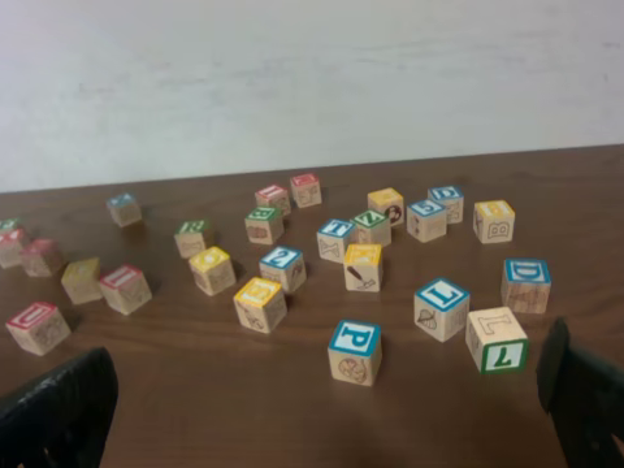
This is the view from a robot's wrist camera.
| fingertip distance (the yellow-faced cube at column 258, row 299) | 24.7 centimetres |
| the yellow block at column 362, row 252 forward separation from the fingertips along the gripper's axis | 25.7 centimetres |
| the yellow block at column 362, row 252 L/R of the jaws | right |
